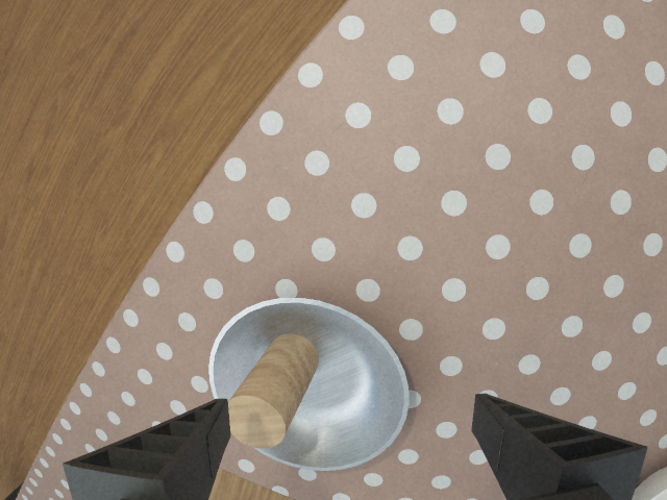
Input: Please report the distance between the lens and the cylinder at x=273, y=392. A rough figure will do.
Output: 21 cm.
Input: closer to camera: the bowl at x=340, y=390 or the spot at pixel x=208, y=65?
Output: The bowl at x=340, y=390.
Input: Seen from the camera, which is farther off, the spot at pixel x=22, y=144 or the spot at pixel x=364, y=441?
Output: The spot at pixel x=22, y=144.
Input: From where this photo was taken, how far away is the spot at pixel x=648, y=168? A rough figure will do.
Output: 21 cm.
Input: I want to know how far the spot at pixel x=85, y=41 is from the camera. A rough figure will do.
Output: 103 cm.
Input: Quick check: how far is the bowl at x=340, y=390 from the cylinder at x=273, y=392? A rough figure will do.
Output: 8 cm.
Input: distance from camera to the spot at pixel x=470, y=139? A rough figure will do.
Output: 23 cm.
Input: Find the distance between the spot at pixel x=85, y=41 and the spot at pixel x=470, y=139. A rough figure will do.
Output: 125 cm.
